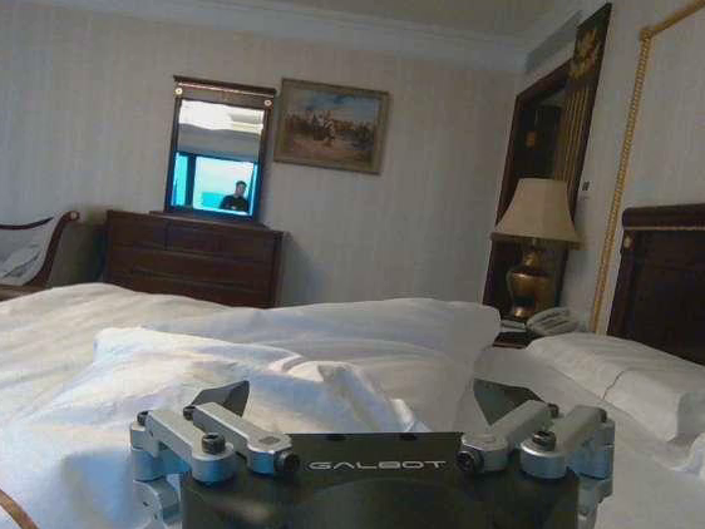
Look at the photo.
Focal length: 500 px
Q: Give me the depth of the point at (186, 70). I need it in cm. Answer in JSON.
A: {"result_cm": 356}
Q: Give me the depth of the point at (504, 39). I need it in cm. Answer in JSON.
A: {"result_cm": 366}
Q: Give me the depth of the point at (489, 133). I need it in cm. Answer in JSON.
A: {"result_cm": 373}
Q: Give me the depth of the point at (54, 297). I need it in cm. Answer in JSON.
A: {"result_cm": 147}
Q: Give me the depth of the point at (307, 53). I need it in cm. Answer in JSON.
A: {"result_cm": 360}
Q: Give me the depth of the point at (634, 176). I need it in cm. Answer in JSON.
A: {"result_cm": 214}
